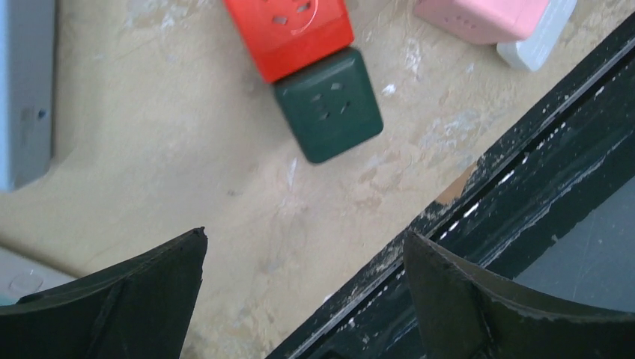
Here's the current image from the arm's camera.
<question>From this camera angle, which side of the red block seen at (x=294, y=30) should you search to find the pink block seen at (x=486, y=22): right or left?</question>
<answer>Right.</answer>
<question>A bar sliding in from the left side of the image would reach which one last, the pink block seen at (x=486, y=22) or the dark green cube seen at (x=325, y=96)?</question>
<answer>The pink block.</answer>
